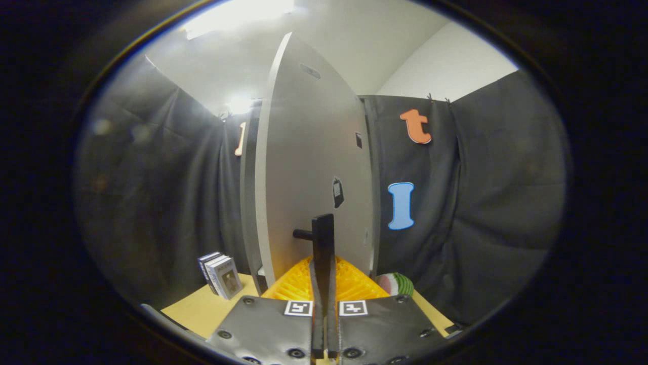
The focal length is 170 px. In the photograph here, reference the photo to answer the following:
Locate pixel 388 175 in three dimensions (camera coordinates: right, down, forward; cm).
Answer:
(33.7, -8.8, 87.3)

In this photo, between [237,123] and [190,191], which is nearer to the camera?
[190,191]

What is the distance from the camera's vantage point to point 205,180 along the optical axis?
77.6 cm

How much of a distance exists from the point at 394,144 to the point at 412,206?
16.48 inches

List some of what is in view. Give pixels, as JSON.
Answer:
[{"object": "black upright handle", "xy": [323, 235]}, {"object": "tan tabletop", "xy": [202, 309]}]

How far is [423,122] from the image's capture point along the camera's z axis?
2.740 ft

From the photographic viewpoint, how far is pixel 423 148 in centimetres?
83.3

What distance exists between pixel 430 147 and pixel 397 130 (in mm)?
228

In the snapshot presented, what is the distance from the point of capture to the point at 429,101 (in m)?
0.82

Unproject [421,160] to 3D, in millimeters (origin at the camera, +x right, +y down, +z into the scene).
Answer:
(539, -185, 833)

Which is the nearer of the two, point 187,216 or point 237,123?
point 187,216

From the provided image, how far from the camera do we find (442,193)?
2.506 feet

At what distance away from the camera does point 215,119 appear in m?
0.83

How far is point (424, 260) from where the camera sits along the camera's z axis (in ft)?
2.55

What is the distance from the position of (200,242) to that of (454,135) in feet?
5.50

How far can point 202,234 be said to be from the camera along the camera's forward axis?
69.3cm

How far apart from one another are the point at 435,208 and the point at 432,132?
527 millimetres
